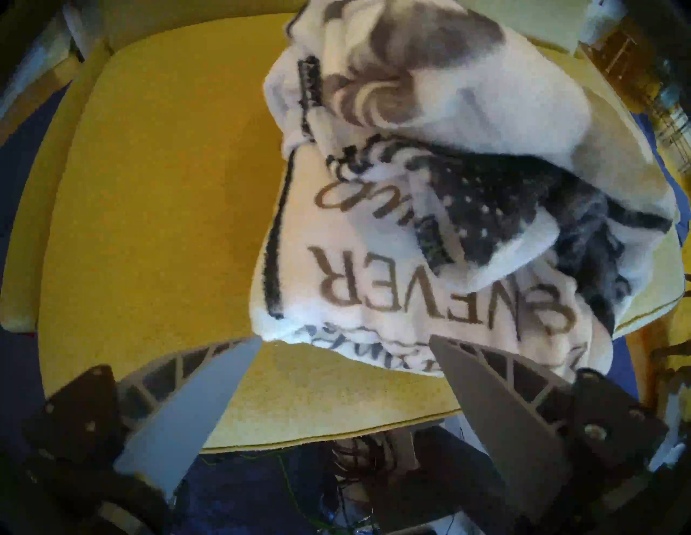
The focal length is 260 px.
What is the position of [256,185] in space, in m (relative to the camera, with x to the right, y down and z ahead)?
(-0.096, -0.090, 0.279)

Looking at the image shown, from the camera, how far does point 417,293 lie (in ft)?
0.56

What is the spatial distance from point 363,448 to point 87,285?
774 mm

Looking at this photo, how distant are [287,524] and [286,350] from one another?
903 millimetres

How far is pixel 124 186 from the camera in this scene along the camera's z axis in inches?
10.56

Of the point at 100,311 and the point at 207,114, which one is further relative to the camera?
the point at 207,114

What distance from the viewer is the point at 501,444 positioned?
0.07 m

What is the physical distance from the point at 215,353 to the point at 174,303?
0.646 ft

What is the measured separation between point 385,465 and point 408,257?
75.2cm

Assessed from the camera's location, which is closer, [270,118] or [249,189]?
[249,189]

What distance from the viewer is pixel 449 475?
493 millimetres

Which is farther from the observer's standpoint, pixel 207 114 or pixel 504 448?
pixel 207 114

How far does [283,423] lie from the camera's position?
0.23m

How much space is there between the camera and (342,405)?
247 millimetres

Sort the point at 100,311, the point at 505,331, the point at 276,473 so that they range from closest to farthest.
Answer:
the point at 505,331 < the point at 100,311 < the point at 276,473

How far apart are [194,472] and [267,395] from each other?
86.1 cm

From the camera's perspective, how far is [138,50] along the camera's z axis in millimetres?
347

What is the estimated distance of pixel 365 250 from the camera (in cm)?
16.6

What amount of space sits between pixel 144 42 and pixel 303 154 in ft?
1.67

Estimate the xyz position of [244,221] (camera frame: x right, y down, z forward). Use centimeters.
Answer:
(-10.4, -4.9, 26.7)

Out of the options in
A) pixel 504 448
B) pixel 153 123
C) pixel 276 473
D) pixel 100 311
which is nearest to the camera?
pixel 504 448

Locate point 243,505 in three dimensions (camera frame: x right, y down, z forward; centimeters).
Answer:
(-33.6, 78.4, 72.4)

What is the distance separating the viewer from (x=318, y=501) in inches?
29.00
